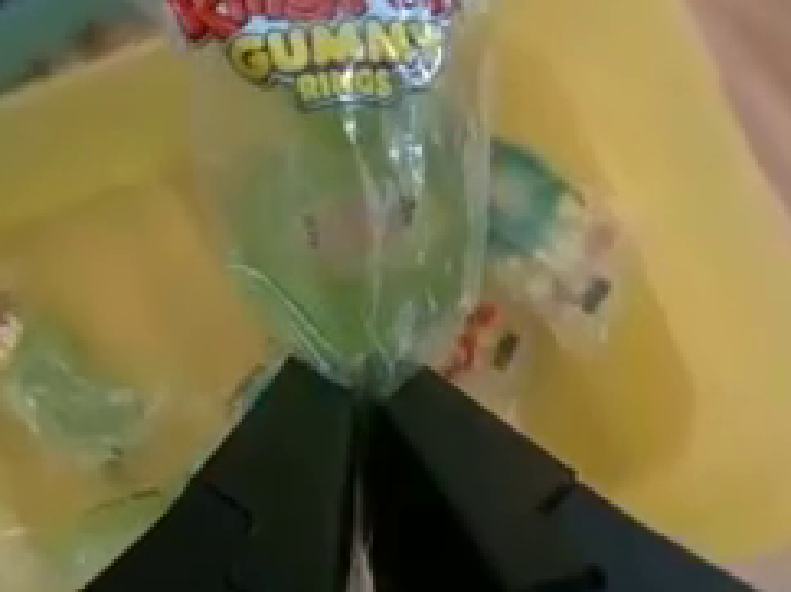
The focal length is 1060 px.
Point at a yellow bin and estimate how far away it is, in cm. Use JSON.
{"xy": [704, 423], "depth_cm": 24.6}
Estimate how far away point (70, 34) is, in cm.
26.8
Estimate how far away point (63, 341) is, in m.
0.268
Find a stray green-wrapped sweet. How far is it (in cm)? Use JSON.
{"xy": [14, 354], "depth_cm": 26.6}
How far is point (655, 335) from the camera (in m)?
0.250
